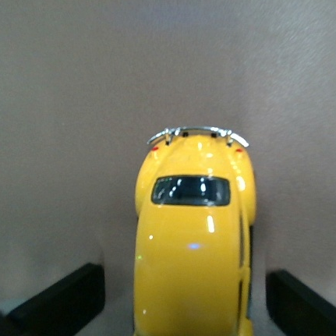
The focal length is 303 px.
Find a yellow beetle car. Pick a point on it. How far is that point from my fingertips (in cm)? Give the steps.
Where the fingertips would meet: pixel (192, 259), depth ~ 16.4 cm
Yellow beetle car: pixel (196, 242), depth ~ 9.5 cm
Ahead = object depth - fingertip depth = 9.5 - 16.4 = -6.9 cm
Right of the fingertips ~ 0.6 cm
Down from the fingertips ~ -3.1 cm
Total distance = sqrt(ahead**2 + right**2 + down**2) = sqrt((-6.9)**2 + 0.6**2 + (-3.1)**2) = 7.6 cm
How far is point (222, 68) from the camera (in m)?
0.134
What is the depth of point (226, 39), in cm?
13.5
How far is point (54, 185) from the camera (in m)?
0.136
